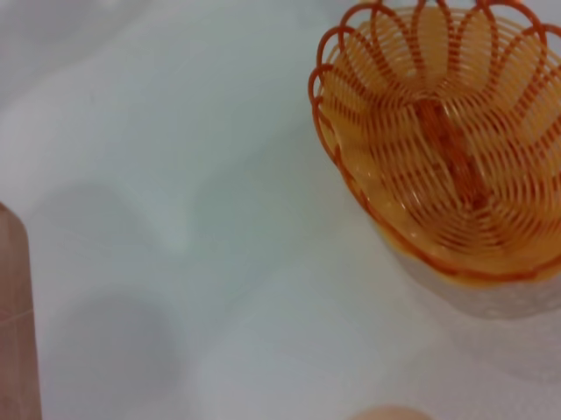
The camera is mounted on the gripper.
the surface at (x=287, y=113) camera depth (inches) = 14.2
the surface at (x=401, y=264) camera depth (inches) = 11.4
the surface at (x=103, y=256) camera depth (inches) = 12.5
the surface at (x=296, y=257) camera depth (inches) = 11.8
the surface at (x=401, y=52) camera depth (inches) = 12.5
